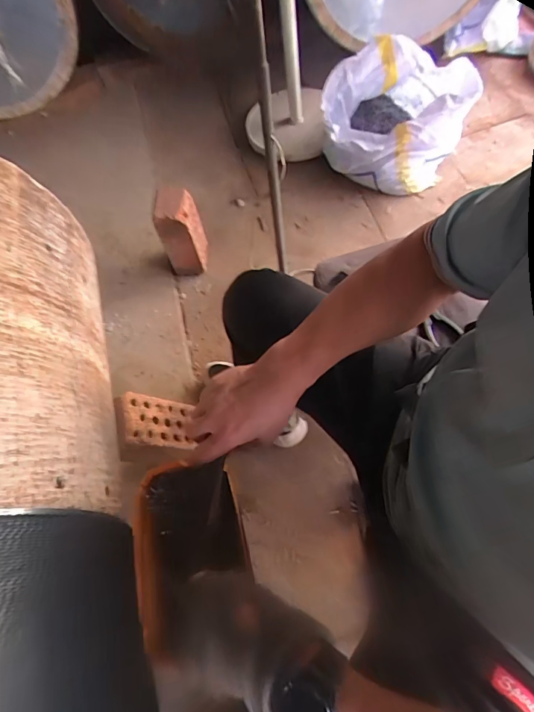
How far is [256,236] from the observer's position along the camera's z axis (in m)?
1.184

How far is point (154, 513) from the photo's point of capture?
0.537 meters

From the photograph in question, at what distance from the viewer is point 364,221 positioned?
1.195m

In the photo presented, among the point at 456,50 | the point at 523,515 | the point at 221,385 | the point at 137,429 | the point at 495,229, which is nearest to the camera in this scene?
the point at 523,515

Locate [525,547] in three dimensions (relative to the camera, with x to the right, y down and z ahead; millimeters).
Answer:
(186, 138, 313)

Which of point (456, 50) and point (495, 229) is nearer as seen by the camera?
point (495, 229)

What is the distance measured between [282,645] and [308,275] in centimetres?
89.8

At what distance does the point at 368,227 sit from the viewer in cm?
118.6

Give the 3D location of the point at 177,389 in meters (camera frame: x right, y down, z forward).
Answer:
(-0.215, 0.080, 1.046)

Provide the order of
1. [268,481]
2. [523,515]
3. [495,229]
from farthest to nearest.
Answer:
[268,481]
[495,229]
[523,515]

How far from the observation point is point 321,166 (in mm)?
1292

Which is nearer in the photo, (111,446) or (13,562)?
(13,562)

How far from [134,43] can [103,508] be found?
1.437 meters

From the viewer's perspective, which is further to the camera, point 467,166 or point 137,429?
point 467,166

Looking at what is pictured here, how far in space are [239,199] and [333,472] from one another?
0.818 metres

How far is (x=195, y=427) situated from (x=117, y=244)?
911mm

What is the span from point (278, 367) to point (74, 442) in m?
0.275

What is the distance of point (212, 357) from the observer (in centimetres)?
106.5

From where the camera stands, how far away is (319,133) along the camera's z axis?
1.358m

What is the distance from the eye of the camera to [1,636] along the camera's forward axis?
369 mm

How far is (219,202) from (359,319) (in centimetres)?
105.3

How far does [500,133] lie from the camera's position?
1.263 metres

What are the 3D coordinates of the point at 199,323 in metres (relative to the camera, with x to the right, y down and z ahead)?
(-0.174, -0.084, 1.119)
